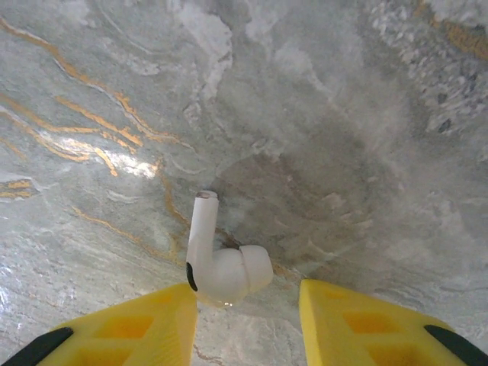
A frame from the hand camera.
To aim the arm at the earbud at 223,276, jog it 0.7cm left and 1.8cm up.
